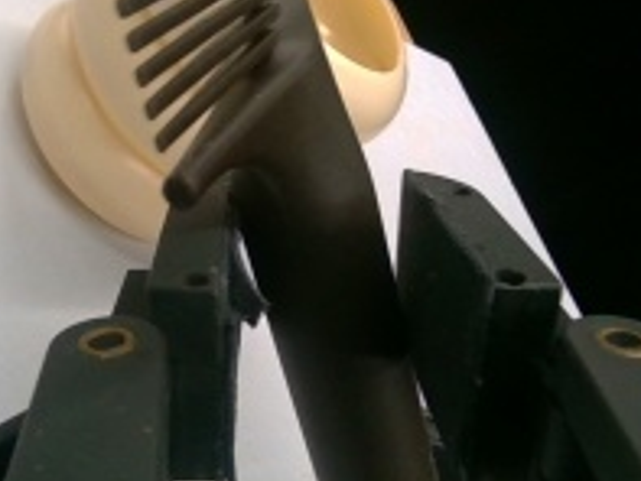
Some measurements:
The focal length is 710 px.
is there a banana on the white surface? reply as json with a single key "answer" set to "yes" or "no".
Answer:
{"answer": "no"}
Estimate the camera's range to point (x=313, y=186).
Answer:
3.7 in
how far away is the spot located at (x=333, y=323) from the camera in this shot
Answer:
3.8 in
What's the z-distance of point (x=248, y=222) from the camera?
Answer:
3.8 in
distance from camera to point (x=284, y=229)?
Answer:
3.7 in
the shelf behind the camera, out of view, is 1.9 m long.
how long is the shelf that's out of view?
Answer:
1.9 m
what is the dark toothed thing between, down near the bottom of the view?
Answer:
it's between the two dark jaws of the gripper.
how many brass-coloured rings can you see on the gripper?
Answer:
two of them
